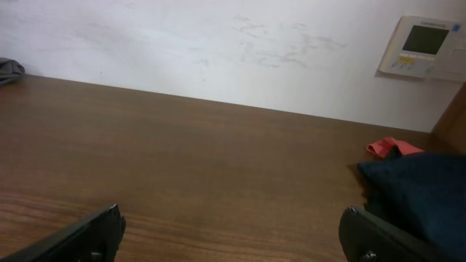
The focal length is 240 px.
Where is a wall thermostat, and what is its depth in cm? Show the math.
Pixel: (421, 47)
Edges: (422, 77), (430, 19)
Apparent size = sqrt((430 - 422)^2 + (77 - 19)^2) = 59 px
Physical size ≈ 12.7 cm
Distance from the camera = focal length * physical size / apparent size = 240 * 12.7 / 59 = 51.7 cm
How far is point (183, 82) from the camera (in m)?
0.606
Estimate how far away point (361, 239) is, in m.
0.081
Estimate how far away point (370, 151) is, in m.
0.506
